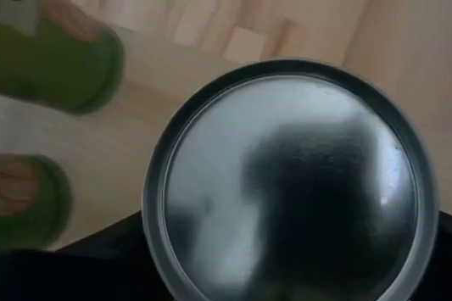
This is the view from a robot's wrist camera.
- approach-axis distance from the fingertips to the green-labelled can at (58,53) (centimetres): 4.8
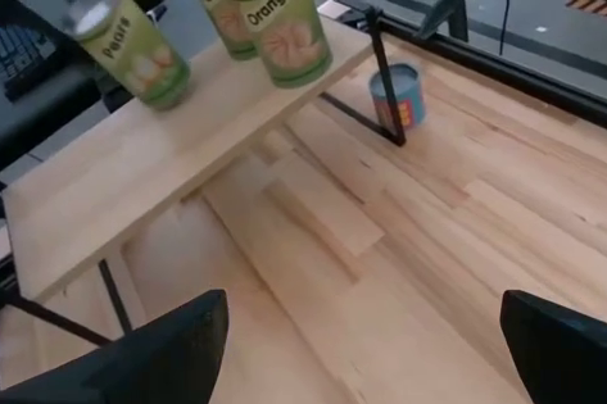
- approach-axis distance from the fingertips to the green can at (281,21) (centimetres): 29.1
